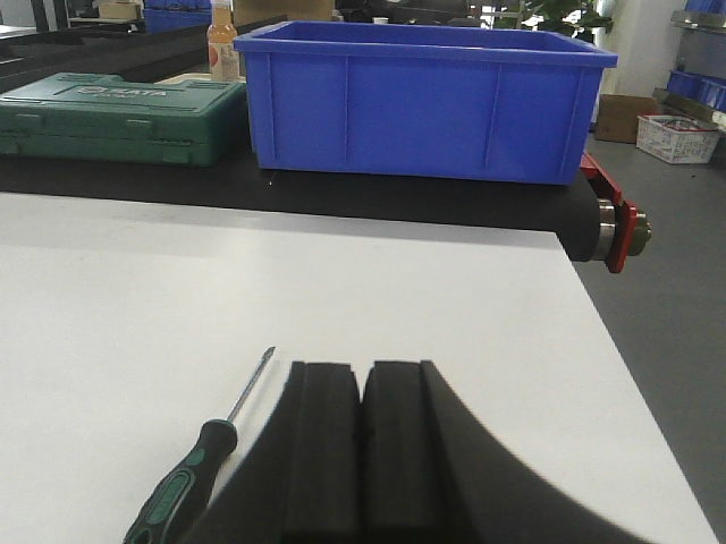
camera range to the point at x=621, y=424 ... 42 centimetres
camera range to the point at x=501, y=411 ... 43 centimetres
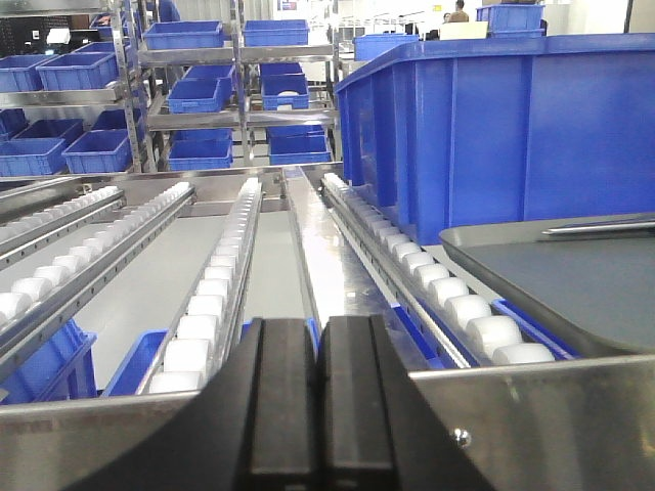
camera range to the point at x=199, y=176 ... 111 centimetres
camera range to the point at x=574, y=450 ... 18 centimetres
